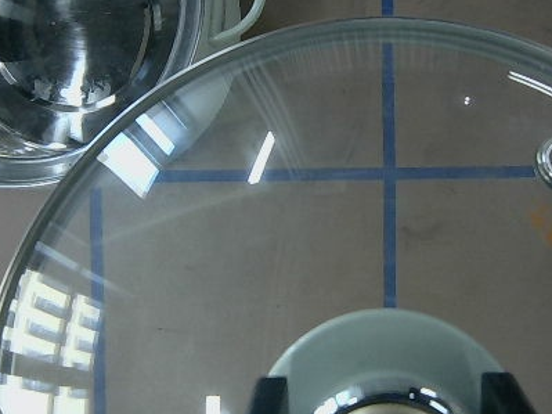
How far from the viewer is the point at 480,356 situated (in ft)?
0.499

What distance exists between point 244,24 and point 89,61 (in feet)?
0.507

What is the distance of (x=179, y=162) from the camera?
231mm

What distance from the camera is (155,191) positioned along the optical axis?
0.232 meters

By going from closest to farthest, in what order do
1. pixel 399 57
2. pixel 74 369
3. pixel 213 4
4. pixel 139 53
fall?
pixel 399 57, pixel 74 369, pixel 213 4, pixel 139 53

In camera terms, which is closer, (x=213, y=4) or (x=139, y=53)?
(x=213, y=4)

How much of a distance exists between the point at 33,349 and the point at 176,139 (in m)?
0.081

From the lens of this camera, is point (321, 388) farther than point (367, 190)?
No

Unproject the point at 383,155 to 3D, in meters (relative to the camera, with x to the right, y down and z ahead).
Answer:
(0.083, -0.039, 0.484)

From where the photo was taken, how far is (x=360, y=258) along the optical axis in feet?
1.628

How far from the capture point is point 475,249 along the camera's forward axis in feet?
1.632

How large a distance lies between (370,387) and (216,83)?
115mm

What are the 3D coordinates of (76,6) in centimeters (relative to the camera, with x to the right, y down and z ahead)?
(-14.9, -15.1, 48.9)

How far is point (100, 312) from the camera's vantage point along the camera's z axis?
0.771 feet

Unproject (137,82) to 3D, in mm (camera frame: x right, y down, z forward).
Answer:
(-103, -93, 484)

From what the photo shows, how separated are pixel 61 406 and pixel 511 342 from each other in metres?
0.379

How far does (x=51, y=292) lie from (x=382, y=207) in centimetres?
32.0

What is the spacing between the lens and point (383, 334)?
15.6cm

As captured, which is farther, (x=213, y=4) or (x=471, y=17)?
(x=471, y=17)

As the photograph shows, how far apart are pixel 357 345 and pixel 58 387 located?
0.117m

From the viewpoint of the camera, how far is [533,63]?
0.188 m

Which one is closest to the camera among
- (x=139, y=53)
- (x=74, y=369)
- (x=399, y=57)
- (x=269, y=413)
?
(x=269, y=413)

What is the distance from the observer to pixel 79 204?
8.45 inches
